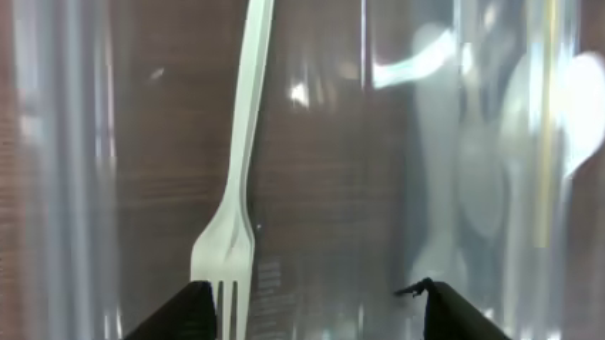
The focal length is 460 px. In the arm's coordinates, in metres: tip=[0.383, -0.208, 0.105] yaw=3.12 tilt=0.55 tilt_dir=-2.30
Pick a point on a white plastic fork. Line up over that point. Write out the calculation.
White plastic fork: at (225, 243)
Where the gripper would land: (222, 203)
Gap right in the picture ≈ 0.001 m
Gap up in the picture ≈ -0.018 m
Picture right, in the arm's axes = (cos(yaw), sin(yaw)) = (cos(3.12), sin(3.12)) = (-1.000, 0.022)
Picture up, in the arm's axes = (-sin(yaw), cos(yaw)) = (-0.022, -1.000)
Move = gap right × picture right + gap up × picture up = 0.001 × (-1.000, 0.022) + (-0.018) × (-0.022, -1.000) = (-0.001, 0.018) m
Target = tip + move = (0.383, -0.208) + (-0.001, 0.018) = (0.382, -0.190) m
Distance to move = √((-0.001)² + 0.018²) = 0.018 m
Already lined up (within 0.02 m)? 0.018 < 0.02, so yes
